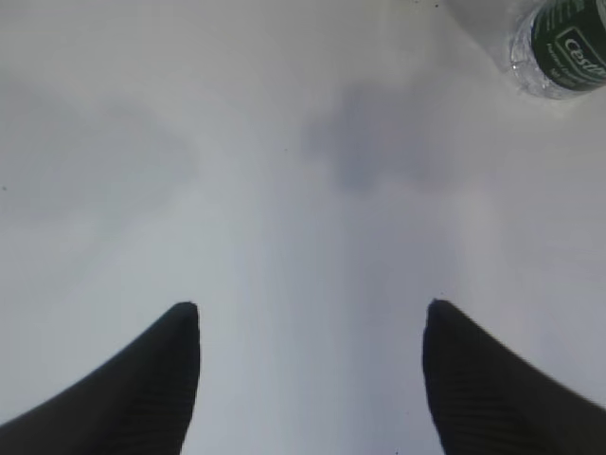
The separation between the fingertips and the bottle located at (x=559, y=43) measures 218 mm.
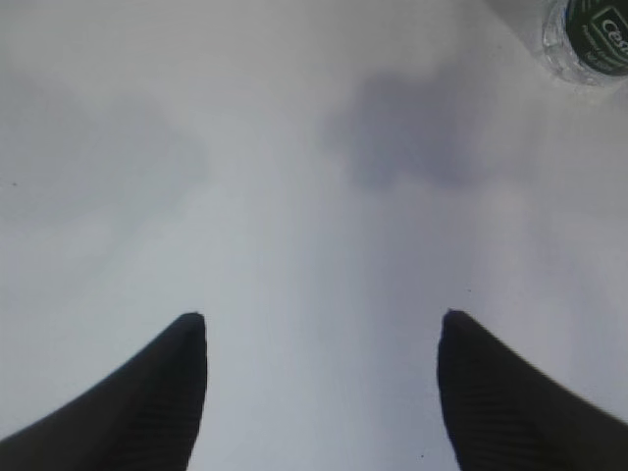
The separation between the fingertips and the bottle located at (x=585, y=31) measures 227 mm.
